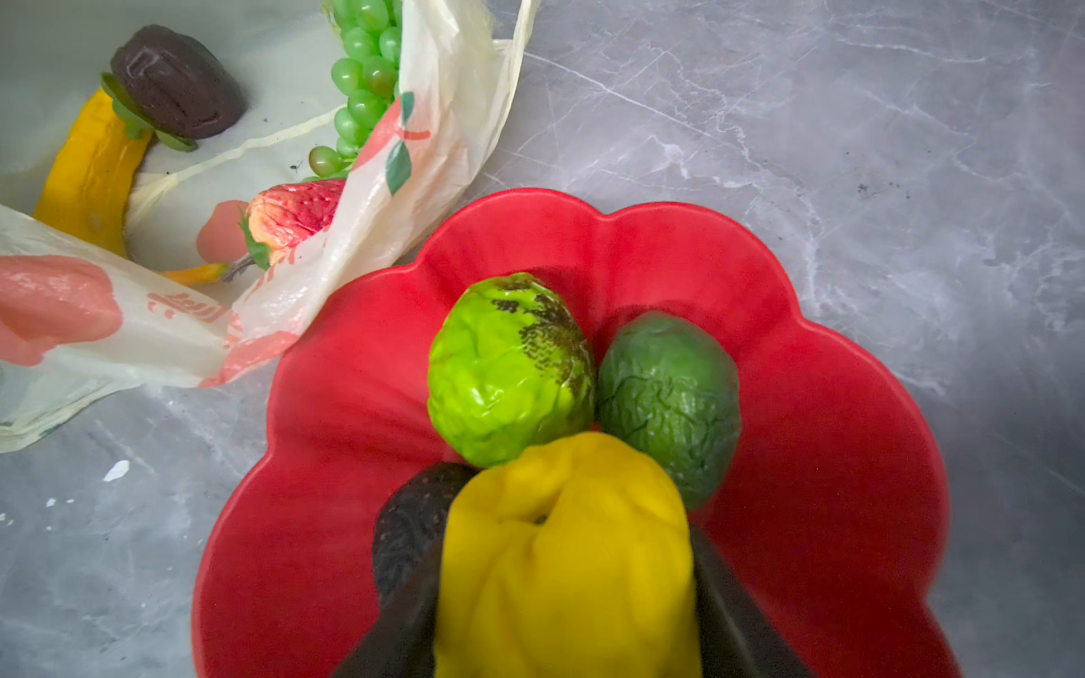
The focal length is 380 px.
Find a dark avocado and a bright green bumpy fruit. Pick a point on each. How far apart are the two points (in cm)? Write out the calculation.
Dark avocado: at (411, 516), depth ≈ 13.1 cm
Bright green bumpy fruit: at (504, 370), depth ≈ 12.5 cm
Difference across the image ≈ 5.8 cm
Depth difference = 13.1 - 12.5 = 0.6 cm
Total distance = √(difference across the image² + depth difference²) = √(5.8² + 0.6²) = 5.8 cm
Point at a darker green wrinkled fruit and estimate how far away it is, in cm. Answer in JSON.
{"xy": [668, 399], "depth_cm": 13.3}
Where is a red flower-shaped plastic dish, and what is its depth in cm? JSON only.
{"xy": [823, 382], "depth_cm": 14.5}
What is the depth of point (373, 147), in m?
0.133
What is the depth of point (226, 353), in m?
0.157
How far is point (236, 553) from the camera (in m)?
0.139
